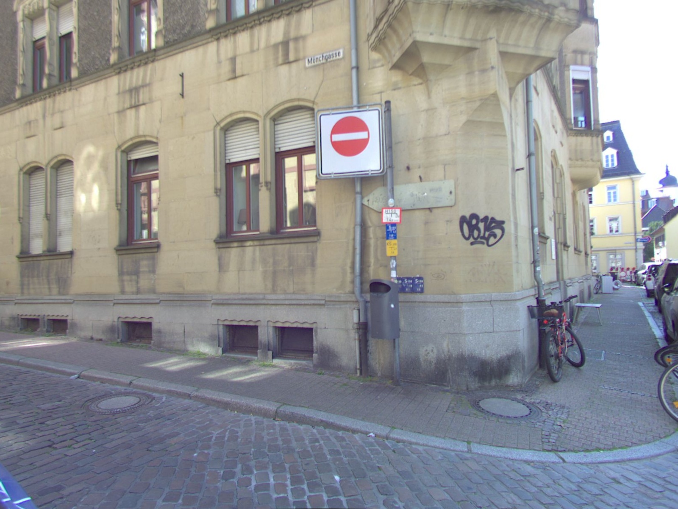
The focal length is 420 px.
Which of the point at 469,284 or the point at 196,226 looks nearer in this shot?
the point at 469,284

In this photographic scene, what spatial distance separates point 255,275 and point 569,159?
1070 cm

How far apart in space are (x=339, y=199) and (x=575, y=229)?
26.0ft

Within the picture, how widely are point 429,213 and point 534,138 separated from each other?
2.47 metres

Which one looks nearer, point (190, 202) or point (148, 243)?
point (190, 202)

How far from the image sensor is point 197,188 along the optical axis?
277 inches

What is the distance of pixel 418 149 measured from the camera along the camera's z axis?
5513 millimetres

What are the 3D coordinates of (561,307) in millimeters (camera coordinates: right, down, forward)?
(2923, 680, 5681)

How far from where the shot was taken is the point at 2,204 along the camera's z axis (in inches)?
372

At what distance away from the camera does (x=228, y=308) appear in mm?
6604

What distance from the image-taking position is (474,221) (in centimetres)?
534

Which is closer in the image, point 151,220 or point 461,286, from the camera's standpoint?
point 461,286

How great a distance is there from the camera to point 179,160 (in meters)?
7.22

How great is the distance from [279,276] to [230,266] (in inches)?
36.5

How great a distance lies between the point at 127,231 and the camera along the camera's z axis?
26.3 feet

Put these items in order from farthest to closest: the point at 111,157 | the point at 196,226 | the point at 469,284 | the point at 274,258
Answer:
the point at 111,157 > the point at 196,226 > the point at 274,258 > the point at 469,284

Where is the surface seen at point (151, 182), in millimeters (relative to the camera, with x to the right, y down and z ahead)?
(-3572, -1328, 7907)

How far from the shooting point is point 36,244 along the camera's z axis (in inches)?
363

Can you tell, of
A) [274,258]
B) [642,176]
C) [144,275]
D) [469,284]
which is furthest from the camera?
[642,176]

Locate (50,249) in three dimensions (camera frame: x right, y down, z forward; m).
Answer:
(-6.16, -0.11, 8.79)

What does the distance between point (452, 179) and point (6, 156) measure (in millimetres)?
10115

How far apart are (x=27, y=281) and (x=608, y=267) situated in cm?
4444

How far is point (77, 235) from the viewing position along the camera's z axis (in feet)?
27.3
